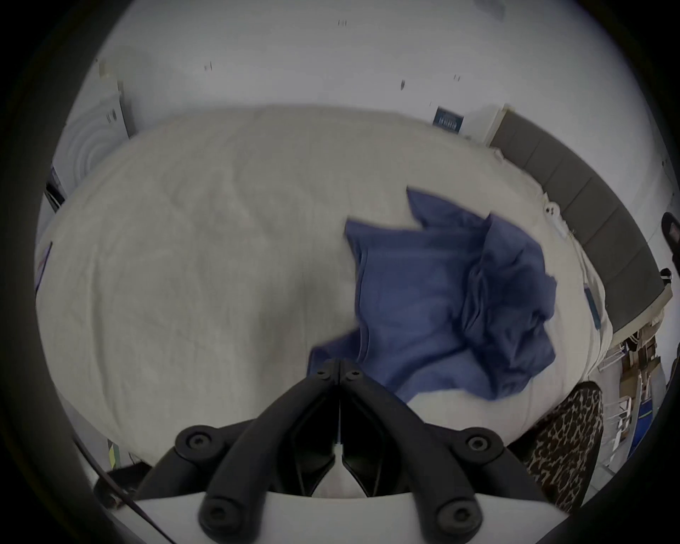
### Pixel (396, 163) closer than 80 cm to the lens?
yes

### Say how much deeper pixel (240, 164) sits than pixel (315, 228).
Approximately 6 cm.

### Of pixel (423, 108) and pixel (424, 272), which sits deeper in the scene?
My answer is pixel (423, 108).

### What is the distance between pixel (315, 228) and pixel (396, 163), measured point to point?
Around 26 cm.

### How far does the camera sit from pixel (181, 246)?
19 cm from the camera.

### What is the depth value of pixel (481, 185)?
Somewhere near 40 cm.

